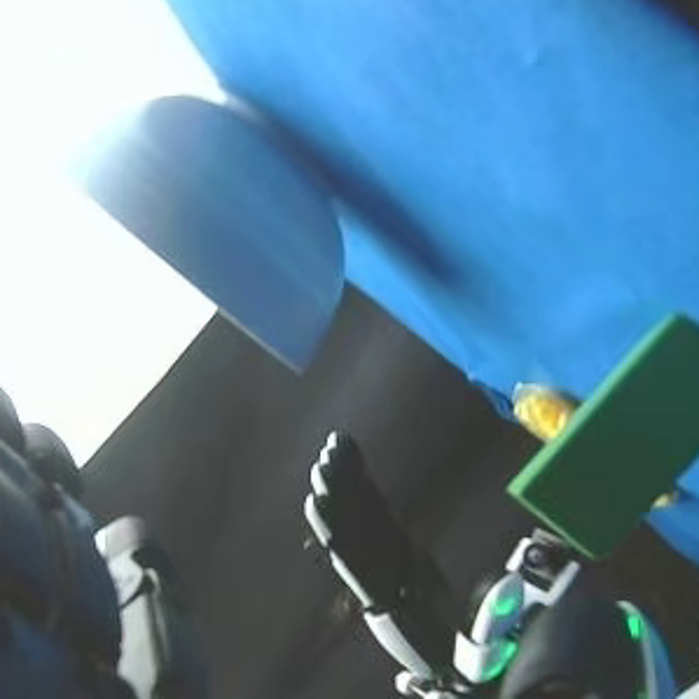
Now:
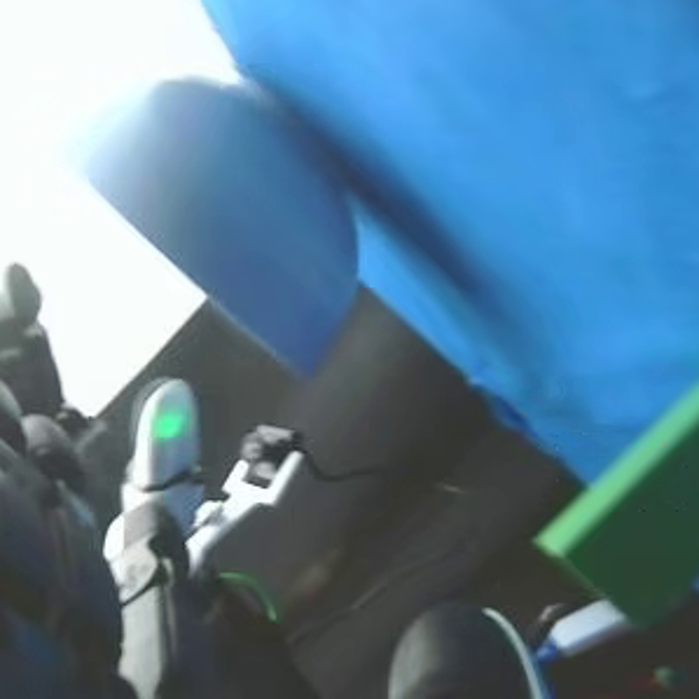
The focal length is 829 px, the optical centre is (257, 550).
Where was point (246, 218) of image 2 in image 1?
[232, 219]
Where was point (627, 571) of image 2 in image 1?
[579, 505]
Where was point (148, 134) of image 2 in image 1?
[139, 148]
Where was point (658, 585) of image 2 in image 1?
[609, 517]
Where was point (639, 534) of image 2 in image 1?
[587, 469]
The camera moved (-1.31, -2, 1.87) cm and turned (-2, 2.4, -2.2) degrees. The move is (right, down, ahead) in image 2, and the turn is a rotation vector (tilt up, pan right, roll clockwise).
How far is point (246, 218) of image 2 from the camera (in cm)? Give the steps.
In image 1: (232, 219)
Lens distortion: small
Without the rotation = (232, 219) rotated by (2, -2.4, 2.2) degrees = (210, 183)
Disparity in x = 210 - 246 = -36 px
Pixels from centre = 210 - 257 = -47 px
Depth = (focal length · move right - pixels from centre · move ahead) / disparity = (829 · (-1.31) - (-47) · 1.87) / (-36) = (-1085.99 - (-87.89)) / (-36) = -998.1 / (-36) = 27.7 cm
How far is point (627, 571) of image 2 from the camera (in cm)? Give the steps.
In image 1: (579, 505)
Lens distortion: too large to triangulate
Depth ≈ 18.5 cm
